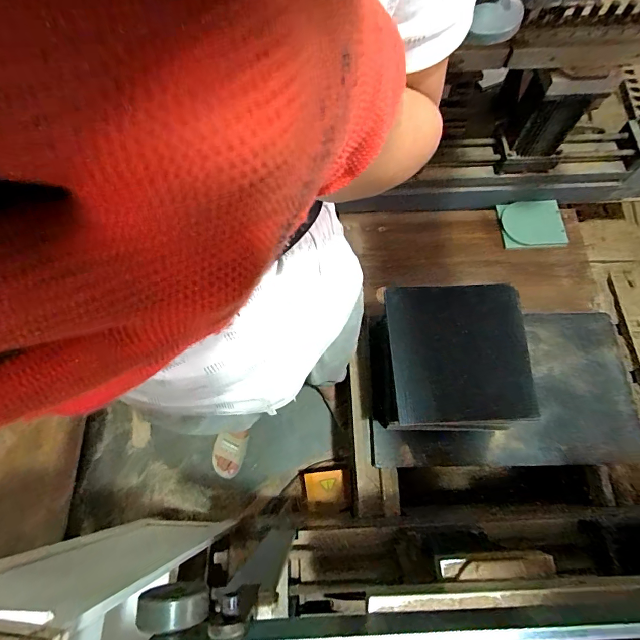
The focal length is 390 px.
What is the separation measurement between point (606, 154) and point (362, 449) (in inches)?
39.64

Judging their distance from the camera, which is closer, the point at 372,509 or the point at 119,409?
the point at 372,509

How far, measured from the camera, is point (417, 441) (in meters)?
0.947

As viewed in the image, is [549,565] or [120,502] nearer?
[549,565]

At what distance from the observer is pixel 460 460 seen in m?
0.932

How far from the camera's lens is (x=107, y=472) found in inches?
48.42

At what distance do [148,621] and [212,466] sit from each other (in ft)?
3.119

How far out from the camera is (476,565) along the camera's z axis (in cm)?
49.4

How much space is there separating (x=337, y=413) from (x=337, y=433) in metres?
0.061

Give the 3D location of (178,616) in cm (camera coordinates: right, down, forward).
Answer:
(-12.0, 25.0, 32.9)

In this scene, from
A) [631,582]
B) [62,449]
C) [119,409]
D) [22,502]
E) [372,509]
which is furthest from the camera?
[119,409]

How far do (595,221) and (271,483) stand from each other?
1359 mm

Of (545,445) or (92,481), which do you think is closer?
(545,445)

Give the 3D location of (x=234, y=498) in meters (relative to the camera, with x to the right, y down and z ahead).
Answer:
(-0.259, 0.543, 1.185)

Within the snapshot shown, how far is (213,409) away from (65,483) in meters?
0.995

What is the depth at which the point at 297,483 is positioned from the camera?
1179mm

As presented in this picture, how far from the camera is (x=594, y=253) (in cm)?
130.5

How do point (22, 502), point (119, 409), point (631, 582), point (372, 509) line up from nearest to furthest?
point (631, 582) < point (372, 509) < point (22, 502) < point (119, 409)

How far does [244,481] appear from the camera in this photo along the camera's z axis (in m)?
1.211

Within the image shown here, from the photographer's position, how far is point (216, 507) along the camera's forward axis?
3.845 feet

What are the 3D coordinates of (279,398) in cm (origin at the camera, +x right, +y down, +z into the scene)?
(-4.2, 8.3, 41.2)

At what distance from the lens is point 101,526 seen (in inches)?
45.88

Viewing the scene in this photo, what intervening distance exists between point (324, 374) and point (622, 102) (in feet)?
4.742
